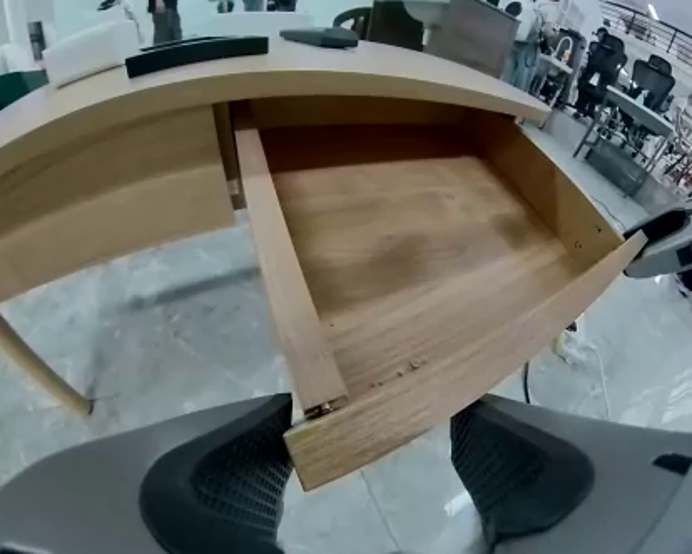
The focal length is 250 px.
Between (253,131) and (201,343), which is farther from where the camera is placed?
(201,343)

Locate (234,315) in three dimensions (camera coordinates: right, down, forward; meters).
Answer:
(-0.231, 0.080, 0.506)

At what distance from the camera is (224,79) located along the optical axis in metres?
0.108

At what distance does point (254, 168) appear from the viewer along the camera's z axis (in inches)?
4.51

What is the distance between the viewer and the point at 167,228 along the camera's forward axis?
0.636 feet

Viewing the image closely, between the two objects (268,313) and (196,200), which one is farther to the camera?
(268,313)

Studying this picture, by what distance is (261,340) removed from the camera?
0.481m

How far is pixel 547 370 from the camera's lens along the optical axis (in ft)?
1.558

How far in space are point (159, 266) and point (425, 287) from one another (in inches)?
25.63

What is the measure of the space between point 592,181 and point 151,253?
2.634 meters

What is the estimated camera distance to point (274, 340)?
0.485 meters

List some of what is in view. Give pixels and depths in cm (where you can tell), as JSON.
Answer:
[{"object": "wooden counter", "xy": [91, 200]}, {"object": "drawer", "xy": [408, 240], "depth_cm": 15.7}]

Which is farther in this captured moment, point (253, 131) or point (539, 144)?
point (539, 144)

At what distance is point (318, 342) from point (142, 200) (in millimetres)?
185

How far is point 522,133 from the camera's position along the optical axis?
204 mm

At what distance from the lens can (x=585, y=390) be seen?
44.2cm

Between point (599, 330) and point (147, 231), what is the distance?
1025 millimetres

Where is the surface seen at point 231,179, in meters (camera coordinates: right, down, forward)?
(-0.099, -0.082, 0.200)
